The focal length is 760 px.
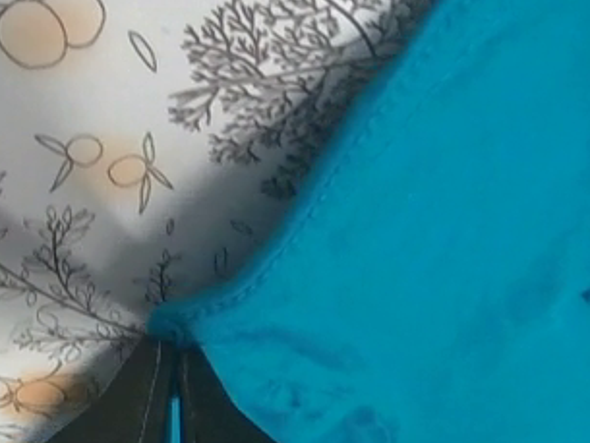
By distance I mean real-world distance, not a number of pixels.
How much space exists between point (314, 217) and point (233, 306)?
0.025 m

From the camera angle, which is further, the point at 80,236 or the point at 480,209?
the point at 480,209

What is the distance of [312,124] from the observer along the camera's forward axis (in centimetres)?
13.1

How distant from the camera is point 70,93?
0.109 metres

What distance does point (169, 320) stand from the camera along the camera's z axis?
0.492 feet

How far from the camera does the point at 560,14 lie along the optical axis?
0.131 meters

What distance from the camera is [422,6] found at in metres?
0.121

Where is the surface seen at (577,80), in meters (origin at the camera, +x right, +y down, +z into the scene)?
(0.049, -0.025, 0.144)

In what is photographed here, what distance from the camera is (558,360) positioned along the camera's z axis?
0.229m

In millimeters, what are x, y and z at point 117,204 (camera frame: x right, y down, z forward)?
(-31, -3, 128)

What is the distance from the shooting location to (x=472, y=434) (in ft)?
0.829

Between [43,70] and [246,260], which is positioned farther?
[246,260]

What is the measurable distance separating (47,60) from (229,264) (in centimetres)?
6.1

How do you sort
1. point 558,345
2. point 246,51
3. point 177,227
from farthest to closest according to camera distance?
point 558,345, point 177,227, point 246,51

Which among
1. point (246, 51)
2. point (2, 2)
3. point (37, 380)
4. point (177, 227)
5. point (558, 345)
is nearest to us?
point (2, 2)

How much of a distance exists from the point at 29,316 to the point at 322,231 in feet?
0.192

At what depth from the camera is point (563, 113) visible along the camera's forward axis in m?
0.149

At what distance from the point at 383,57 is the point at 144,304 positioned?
6.7 cm

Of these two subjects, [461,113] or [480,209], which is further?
[480,209]

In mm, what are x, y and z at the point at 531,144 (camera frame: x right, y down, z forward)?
(44, -14, 153)

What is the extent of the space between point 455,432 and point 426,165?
13.0 cm

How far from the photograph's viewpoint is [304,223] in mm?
141

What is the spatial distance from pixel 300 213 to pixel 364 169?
1.4cm
